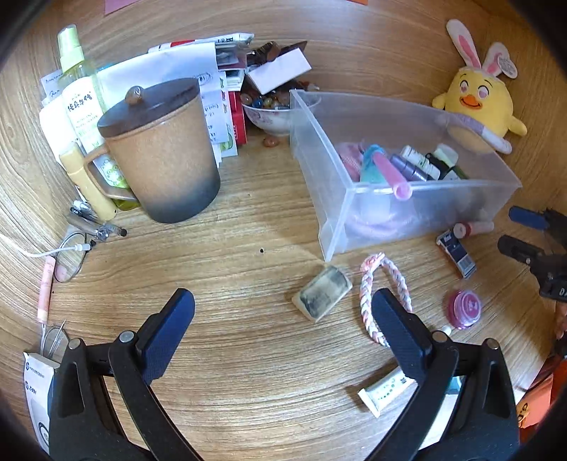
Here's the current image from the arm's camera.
Prompt: How far away does the spot at pixel (x=278, y=291) sit from the point where this was shot?
Response: 15.4 centimeters

Prompt: From this vantage point, how far off is the spot at pixel (x=212, y=259)?
Response: 17.0 centimeters

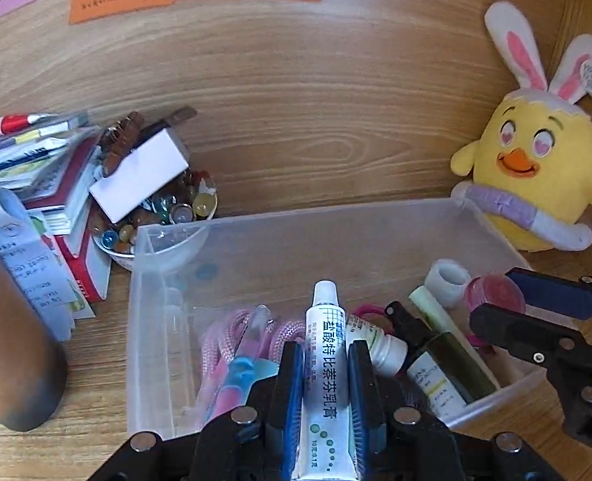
Prompt: How far away does the spot at pixel (x=547, y=306) sit from the point where this was shot?
Response: 13.4 centimeters

Prompt: From this vantage point, how far off is the spot at pixel (x=493, y=444)?
Response: 5.7 centimeters

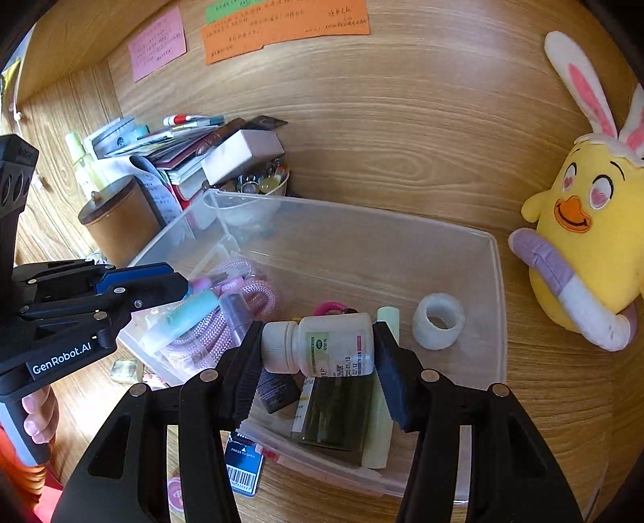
Prompt: How far away does the spot at pixel (x=376, y=439) sit from the point where this was shot?
Response: 11.4 centimeters

Prompt: From this vantage point, how far off is the spot at pixel (x=415, y=466)?
Response: 4.1 centimeters

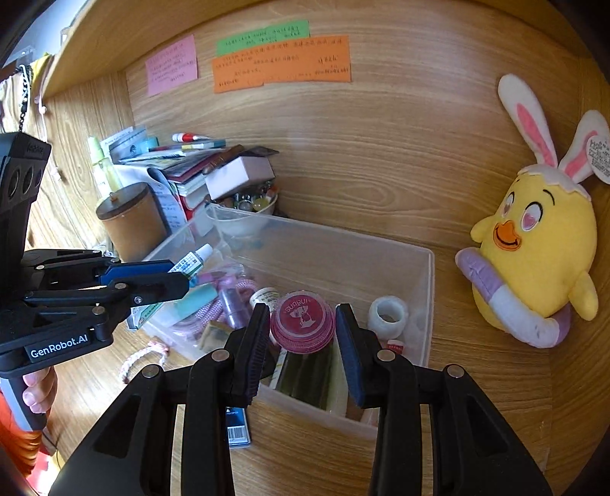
Prompt: How far away does the spot at pixel (x=470, y=113) sit from the point where this was shot?
Response: 18.1 centimeters

Prompt: From this vantage point, how far off is the spot at pixel (x=157, y=340)?
Response: 21.5 centimeters

